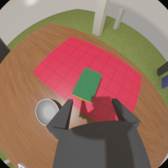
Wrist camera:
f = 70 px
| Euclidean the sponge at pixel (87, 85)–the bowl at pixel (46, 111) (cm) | 15.7 |
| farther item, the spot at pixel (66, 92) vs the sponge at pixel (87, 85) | spot at pixel (66, 92) |
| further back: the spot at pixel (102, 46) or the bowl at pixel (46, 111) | spot at pixel (102, 46) |
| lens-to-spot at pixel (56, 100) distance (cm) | 21.1 |
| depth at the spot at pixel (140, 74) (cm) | 26.4 |
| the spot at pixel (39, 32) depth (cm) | 36.0 |
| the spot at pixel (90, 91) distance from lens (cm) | 18.4 |
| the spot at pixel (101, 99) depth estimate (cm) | 21.7 |
